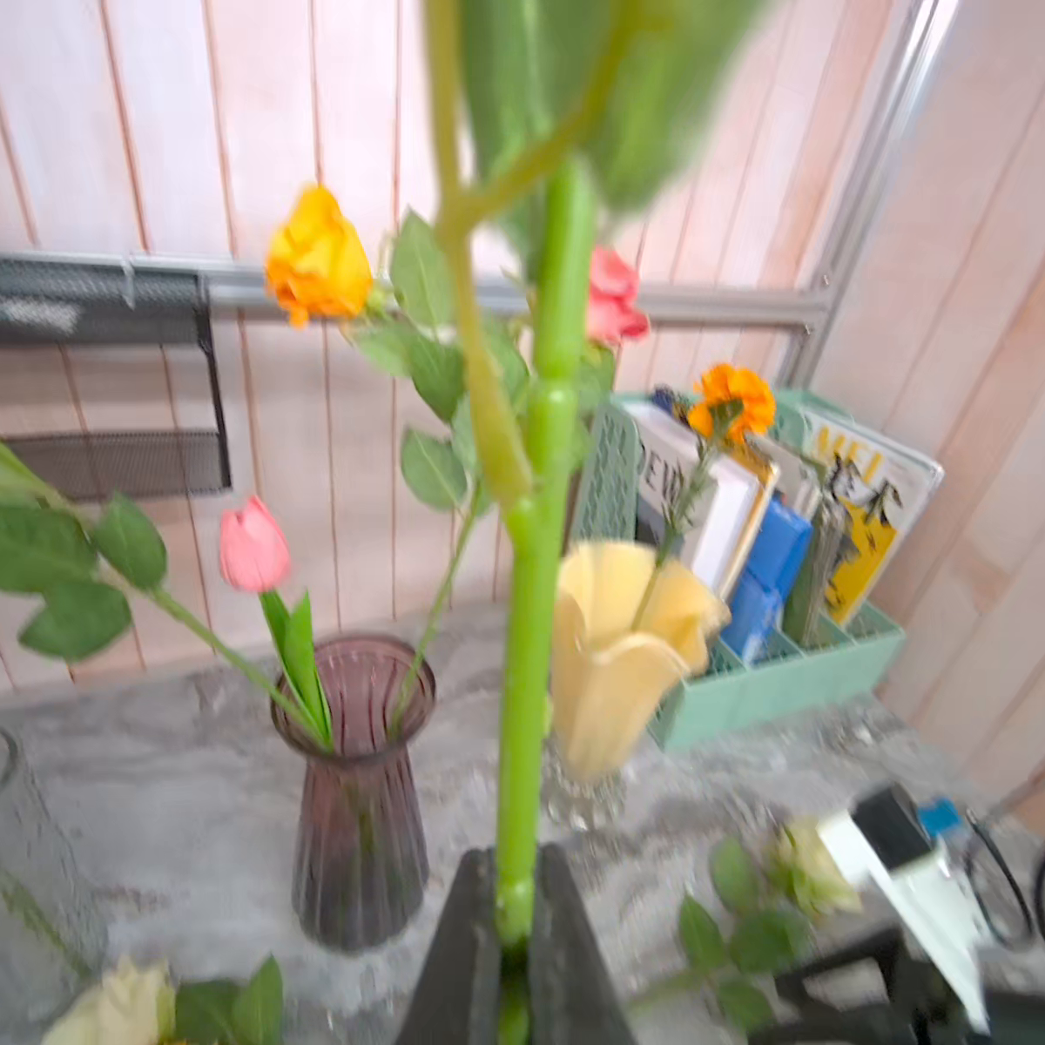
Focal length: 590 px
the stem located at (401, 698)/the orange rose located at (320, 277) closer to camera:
the orange rose
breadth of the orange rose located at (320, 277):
5.6 centimeters
